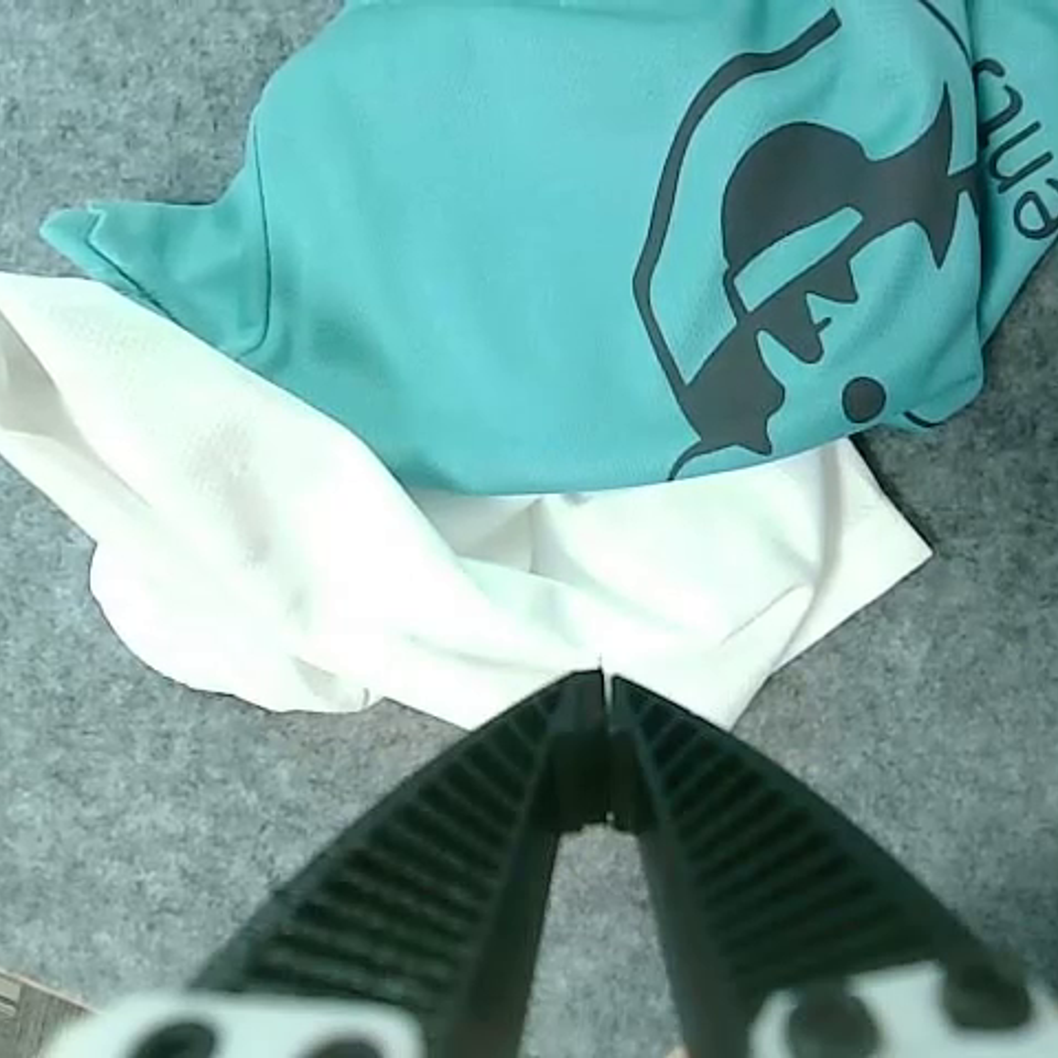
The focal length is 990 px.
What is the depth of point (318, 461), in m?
0.203
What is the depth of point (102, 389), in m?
0.185
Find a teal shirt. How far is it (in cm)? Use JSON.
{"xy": [580, 223], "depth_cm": 21.7}
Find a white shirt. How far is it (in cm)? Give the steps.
Position in the image: (294, 563)
Edge pixels: (5, 459), (829, 632)
Size in pixels = √((829 - 5)² + (632 - 459)²) = 842 px
Physical size ≈ 17.7 cm
Depth = focal length · physical size / size in pixels = 990 · 17.7 / 842 = 20.8 cm
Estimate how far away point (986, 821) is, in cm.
24.2
